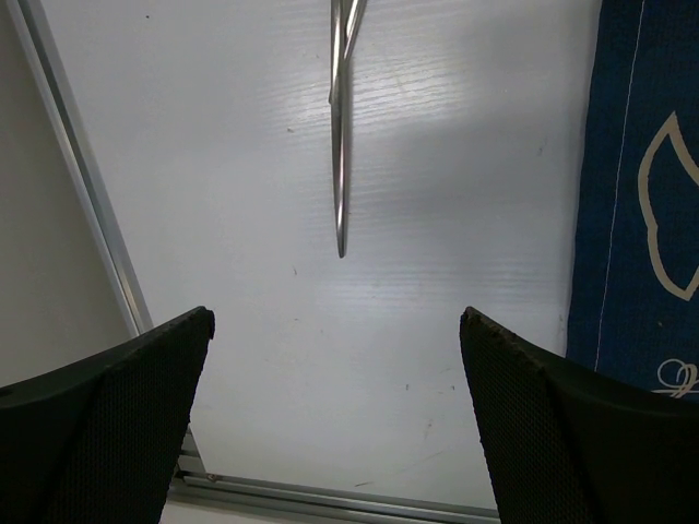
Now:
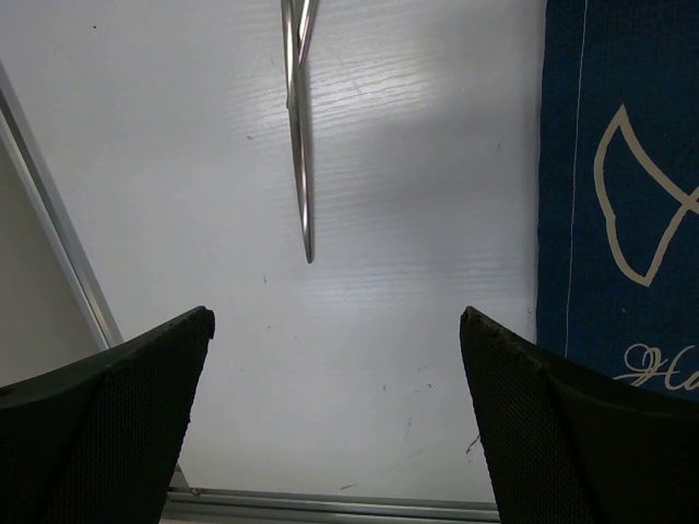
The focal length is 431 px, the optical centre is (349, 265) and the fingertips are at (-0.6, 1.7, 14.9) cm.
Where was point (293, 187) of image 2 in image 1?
[330, 181]
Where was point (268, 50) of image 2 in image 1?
[314, 45]
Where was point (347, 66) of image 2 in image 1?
[392, 63]
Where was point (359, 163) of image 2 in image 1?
[396, 160]
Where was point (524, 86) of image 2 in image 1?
[572, 90]
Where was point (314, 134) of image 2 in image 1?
[354, 130]
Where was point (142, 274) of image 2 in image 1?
[174, 262]
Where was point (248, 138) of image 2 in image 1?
[288, 130]
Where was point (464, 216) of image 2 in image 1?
[499, 219]
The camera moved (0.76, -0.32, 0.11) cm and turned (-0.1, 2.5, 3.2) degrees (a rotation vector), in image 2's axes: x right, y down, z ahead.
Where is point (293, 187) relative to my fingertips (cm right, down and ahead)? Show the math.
Match in image 1: (330, 181)
Lens distortion: small
Corrected for the turn = (330, 181) rotated by (0.1, -2.5, -3.2) degrees = (306, 182)
Disparity in x = 306 − 293 = 13 px
Pixels from centre = 306 − 349 = -43 px
Depth = (focal length × move right − pixels from centre × move ahead) ÷ disparity = (431 × 0.76 − (-43) × 0.11) ÷ 13 = (327.56 − (-4.73)) ÷ 13 = 332.29 ÷ 13 = 25.6 cm
Right of the camera = (x − centre x) × depth ÷ focal length = (293 − 349) × 25.6 ÷ 431 = -3.3 cm
Down from the camera = (y − centre y) × depth ÷ focal length = (187 − 265) × 25.6 ÷ 431 = -4.6 cm
Offset = (right, down, depth) − fingertips = (-3.3, -4.6, 25.6) − (-0.6, 1.7, 14.9) = (-2.7, -6.3, 10.7) cm
Between the fingers? no
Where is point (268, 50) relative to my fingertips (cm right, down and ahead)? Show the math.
Match in image 1: (314, 45)
Lens distortion: small
Corrected for the turn = (314, 45) rotated by (0.1, -2.5, -3.2) degrees = (283, 46)
Disparity in x = 283 − 268 = 15 px
Pixels from centre = 283 − 349 = -66 px
Depth = (focal length × move right − pixels from centre × move ahead) ÷ disparity = (431 × 0.76 − (-66) × 0.11) ÷ 15 = (327.56 − (-7.26)) ÷ 15 = 334.82 ÷ 15 = 22.3 cm
Right of the camera ≈ -4.3 cm
Down from the camera ≈ -11.3 cm
Offset = (right, down, depth) − fingertips = (-4.3, -11.3, 22.3) − (-0.6, 1.7, 14.9) = (-3.7, -13.0, 7.4) cm
Between the fingers? no
